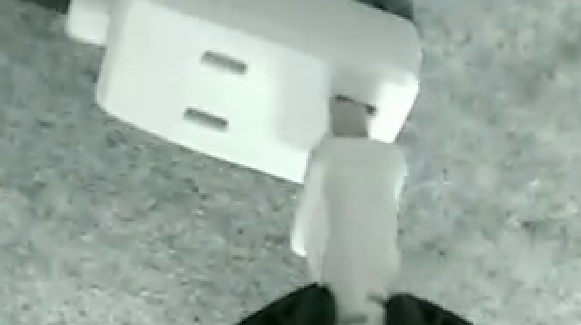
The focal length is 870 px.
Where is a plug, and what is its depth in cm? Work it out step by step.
Location: (231, 57)
Edge pixels: (70, 5), (404, 117)
Size in pixels = √((404 − 70)² + (117 − 5)²) = 352 px
Real size ≈ 5.6 cm
Distance = focal length × real size ÷ size in pixels = 870 × 5.6 ÷ 352 = 13.8 cm
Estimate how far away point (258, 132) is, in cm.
14.6
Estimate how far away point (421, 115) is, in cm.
16.1
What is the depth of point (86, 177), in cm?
17.1
